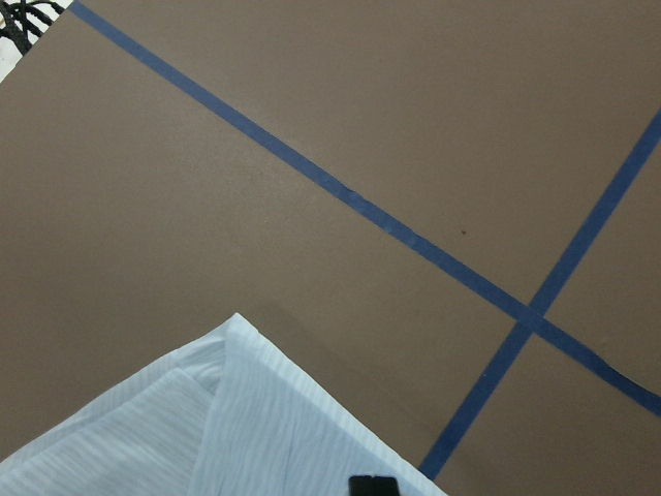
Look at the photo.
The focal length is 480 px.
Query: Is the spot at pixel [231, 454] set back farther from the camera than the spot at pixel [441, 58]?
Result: No
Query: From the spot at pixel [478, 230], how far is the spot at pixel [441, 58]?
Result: Approx. 12.1cm
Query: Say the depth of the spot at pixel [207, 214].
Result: Approx. 31.3cm
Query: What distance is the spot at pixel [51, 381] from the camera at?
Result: Approx. 29.9cm
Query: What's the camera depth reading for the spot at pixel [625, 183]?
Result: Approx. 28.1cm
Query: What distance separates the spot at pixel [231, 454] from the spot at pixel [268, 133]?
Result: Approx. 20.1cm
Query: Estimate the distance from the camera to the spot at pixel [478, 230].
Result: Approx. 28.6cm
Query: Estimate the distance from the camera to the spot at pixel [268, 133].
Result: Approx. 32.2cm
